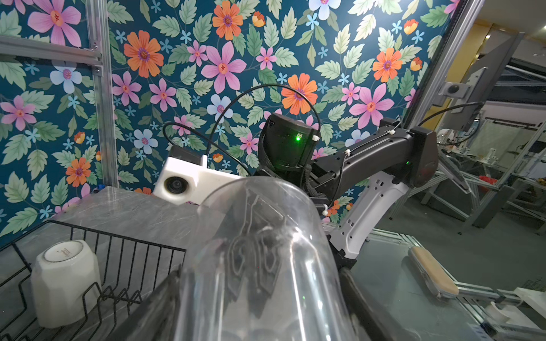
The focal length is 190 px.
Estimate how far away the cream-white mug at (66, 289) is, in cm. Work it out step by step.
Physical span ≈ 12.7 cm
Endpoints: (59, 243), (72, 322)
Apparent span = sqrt((72 - 59)^2 + (322 - 243)^2) = 80 px
Depth = focal length * physical span / apparent span = 190 * 12.7 / 80 = 30.2 cm
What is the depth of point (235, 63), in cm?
59.8
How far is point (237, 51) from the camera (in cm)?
58.5
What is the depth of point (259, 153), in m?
0.263
